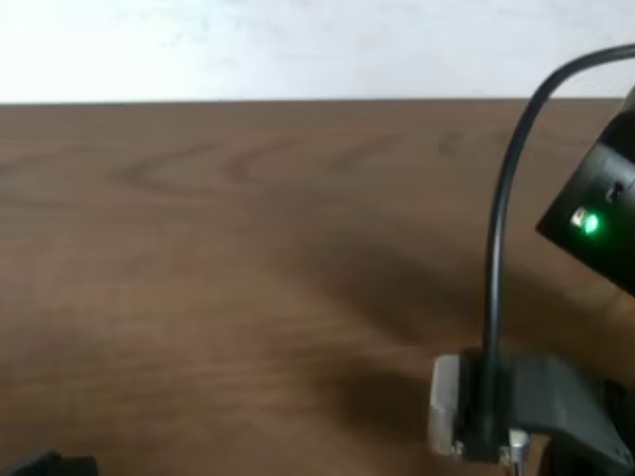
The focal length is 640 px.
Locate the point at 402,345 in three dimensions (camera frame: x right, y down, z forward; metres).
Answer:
(0.067, 0.084, 0.494)

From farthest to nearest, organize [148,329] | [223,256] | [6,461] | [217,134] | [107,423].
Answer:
1. [217,134]
2. [223,256]
3. [148,329]
4. [107,423]
5. [6,461]

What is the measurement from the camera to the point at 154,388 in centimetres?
42.1

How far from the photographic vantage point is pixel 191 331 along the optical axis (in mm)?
459

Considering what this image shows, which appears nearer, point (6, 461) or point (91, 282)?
point (6, 461)

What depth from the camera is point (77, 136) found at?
0.575 metres

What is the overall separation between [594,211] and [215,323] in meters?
0.315

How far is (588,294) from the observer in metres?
0.588

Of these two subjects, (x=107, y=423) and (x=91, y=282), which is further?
(x=91, y=282)

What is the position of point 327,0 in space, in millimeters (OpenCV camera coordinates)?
(11, -226, 620)

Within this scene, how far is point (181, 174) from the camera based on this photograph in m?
0.571

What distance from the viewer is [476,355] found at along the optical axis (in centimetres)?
26.7

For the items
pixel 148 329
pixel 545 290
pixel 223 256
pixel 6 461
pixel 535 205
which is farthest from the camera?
pixel 535 205

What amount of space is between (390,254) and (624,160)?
0.362 meters

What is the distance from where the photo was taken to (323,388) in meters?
0.450

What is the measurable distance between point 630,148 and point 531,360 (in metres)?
0.102

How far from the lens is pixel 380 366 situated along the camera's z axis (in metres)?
0.473

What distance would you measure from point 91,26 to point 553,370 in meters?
0.473

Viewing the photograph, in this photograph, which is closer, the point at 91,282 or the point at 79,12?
the point at 91,282

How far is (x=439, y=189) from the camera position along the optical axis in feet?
2.117

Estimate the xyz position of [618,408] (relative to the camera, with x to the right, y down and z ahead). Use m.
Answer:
(0.127, 0.072, 0.255)

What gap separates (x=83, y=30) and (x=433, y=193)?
1.136ft

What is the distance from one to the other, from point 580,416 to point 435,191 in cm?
41.7
